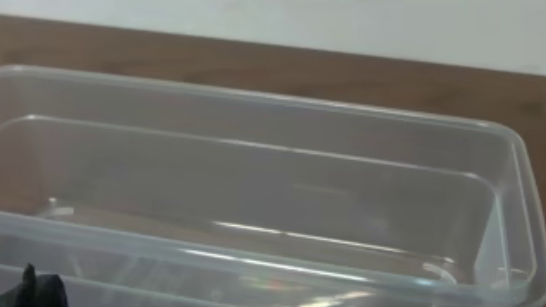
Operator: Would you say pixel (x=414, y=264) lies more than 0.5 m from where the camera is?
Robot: no
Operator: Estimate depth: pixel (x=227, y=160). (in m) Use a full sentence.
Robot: Measured from the camera, pixel (x=227, y=160) is 0.344 m away.
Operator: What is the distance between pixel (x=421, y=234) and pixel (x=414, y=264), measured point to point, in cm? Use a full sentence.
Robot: As the crow flies, pixel (x=421, y=234) to pixel (x=414, y=264) is 2.1 cm.
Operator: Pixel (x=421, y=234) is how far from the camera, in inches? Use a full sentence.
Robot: From the viewpoint of this photo, pixel (x=421, y=234) is 13.1 in away.
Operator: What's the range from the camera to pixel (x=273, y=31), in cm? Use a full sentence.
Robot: Along the camera's viewing axis, pixel (x=273, y=31) is 62.6 cm out.
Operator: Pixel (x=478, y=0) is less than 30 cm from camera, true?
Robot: no
